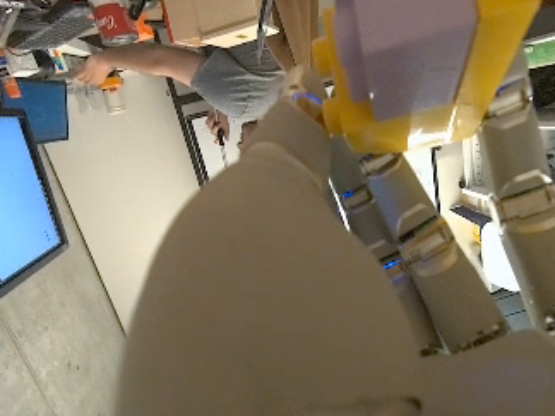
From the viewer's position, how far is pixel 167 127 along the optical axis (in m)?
2.143

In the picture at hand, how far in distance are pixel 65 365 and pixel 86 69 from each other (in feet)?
3.881

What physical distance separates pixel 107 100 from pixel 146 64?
2.636ft

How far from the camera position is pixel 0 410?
4.582 feet

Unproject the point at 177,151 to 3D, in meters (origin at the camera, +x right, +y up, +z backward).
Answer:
(-0.516, 0.260, -2.173)

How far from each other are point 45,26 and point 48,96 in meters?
0.904

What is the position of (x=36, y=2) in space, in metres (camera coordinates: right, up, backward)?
(-0.403, 0.315, -0.764)

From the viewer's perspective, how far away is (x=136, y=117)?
6.963 ft

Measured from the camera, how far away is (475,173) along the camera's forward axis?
6.851 ft

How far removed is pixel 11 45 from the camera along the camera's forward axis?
1041 millimetres

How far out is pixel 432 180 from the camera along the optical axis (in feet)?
6.607

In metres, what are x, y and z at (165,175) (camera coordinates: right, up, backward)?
(-0.587, 0.145, -2.191)

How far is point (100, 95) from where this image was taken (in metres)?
2.078

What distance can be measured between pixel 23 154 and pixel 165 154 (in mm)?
1039

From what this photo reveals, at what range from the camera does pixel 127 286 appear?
232.3 centimetres

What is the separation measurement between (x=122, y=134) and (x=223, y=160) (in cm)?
56.2

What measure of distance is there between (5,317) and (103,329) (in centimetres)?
69.2

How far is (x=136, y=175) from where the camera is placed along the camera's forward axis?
7.162ft
